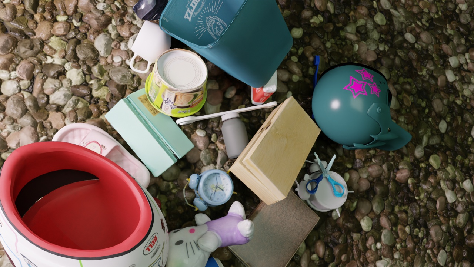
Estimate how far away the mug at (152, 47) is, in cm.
80.1
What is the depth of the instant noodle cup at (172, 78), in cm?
78.2
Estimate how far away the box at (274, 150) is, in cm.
80.7
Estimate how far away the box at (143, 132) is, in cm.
79.2
